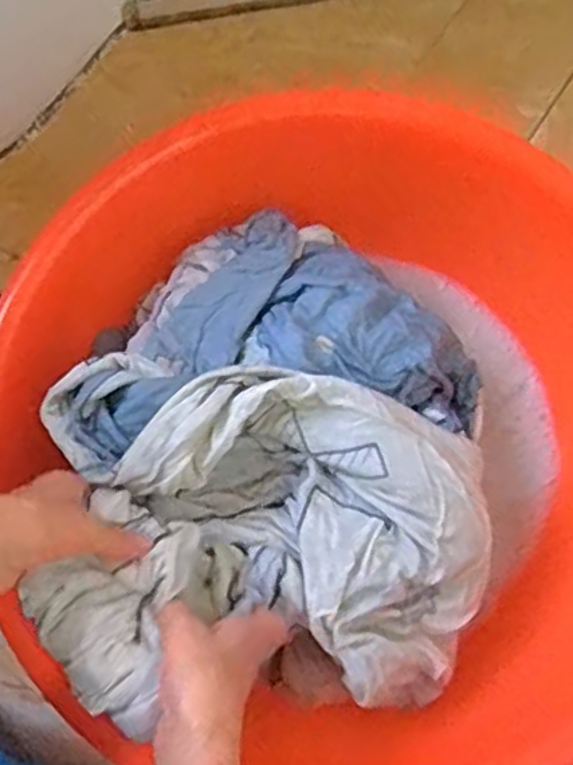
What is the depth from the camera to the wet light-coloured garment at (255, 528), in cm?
55.5
